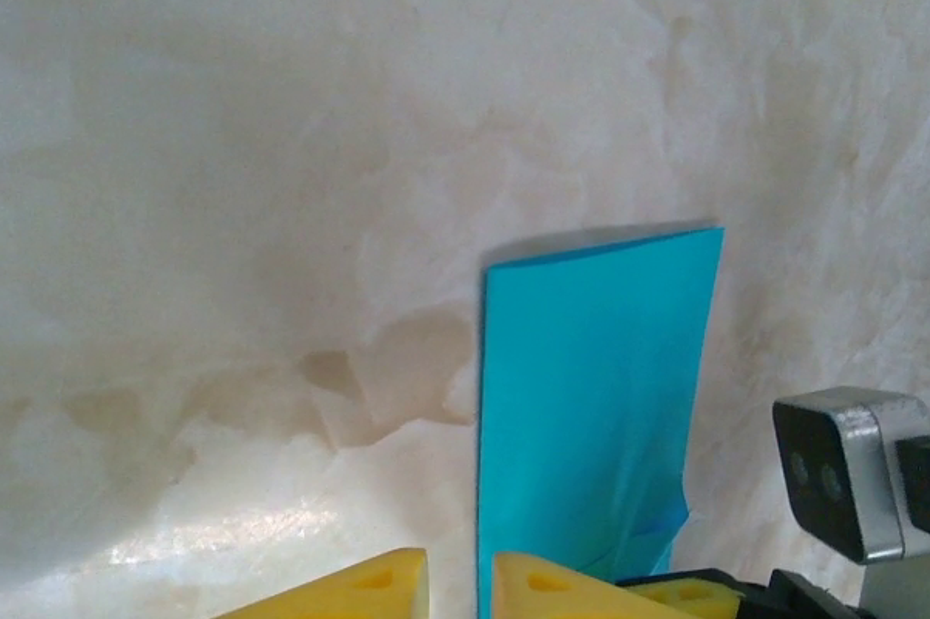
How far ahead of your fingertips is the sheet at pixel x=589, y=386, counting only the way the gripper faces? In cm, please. 7.4
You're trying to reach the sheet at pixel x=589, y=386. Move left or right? right
